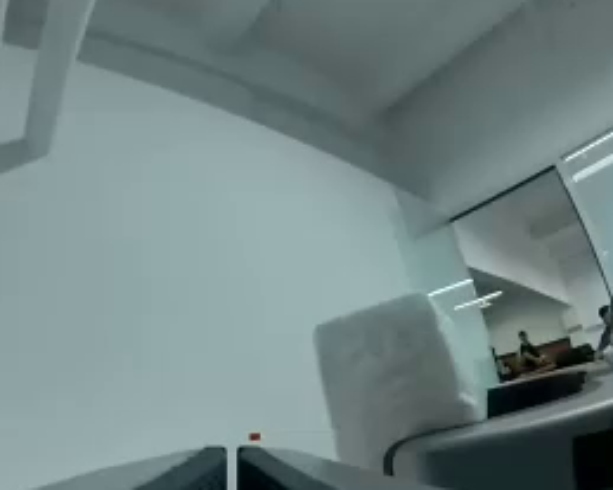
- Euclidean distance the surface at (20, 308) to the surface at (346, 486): 98.9 cm
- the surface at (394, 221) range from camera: 232.9 cm
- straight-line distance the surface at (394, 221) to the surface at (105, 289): 183.9 cm
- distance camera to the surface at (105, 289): 91.1 cm
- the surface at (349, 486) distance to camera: 7.2 cm
